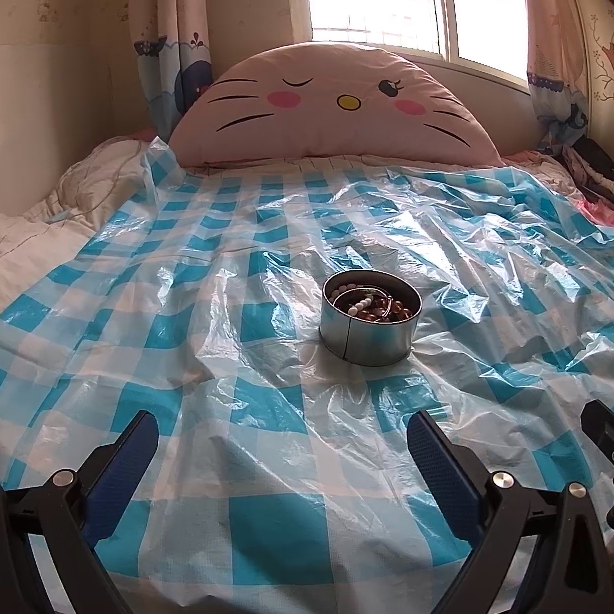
Q1. Is the metal tin near 356,341 slimmer than 4 cm?
A) No B) Yes
A1. A) No

Q2. which way does the large pink cat-face cushion near 306,98 move in the image to get to the metal tin near 356,341, up or down?
A) up B) down
A2. B) down

Q3. Moving the large pink cat-face cushion near 306,98 so it sits at the metal tin near 356,341: farther from the camera, or closer to the camera?
A) closer B) farther
A3. A) closer

